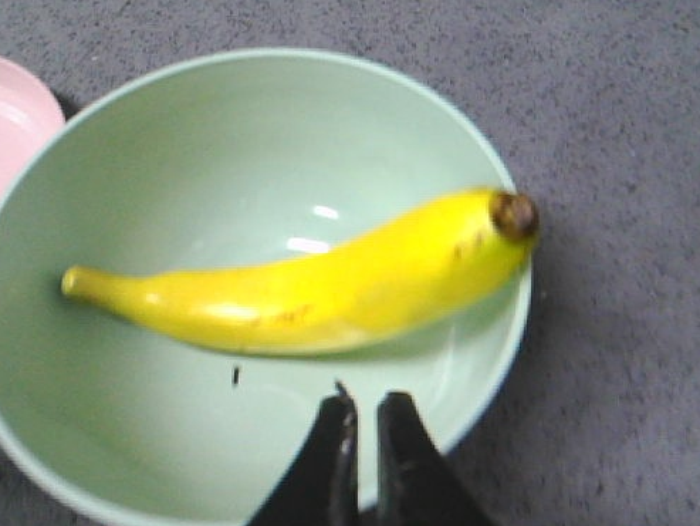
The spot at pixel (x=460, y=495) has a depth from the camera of 0.082 meters.
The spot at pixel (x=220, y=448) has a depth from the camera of 0.282 meters.
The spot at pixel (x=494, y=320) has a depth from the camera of 0.240 meters.
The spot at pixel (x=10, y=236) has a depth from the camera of 0.261 meters.
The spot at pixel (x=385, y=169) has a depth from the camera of 0.311 meters.
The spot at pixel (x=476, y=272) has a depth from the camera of 0.228 meters.
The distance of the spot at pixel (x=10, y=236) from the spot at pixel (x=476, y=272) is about 0.171 meters.
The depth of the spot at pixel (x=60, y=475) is 0.210 meters.
